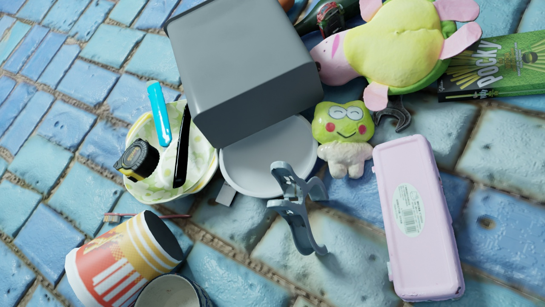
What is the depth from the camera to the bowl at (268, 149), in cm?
59.0
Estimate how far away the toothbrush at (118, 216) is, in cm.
66.6
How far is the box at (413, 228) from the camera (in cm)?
47.9
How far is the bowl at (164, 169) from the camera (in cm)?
66.3
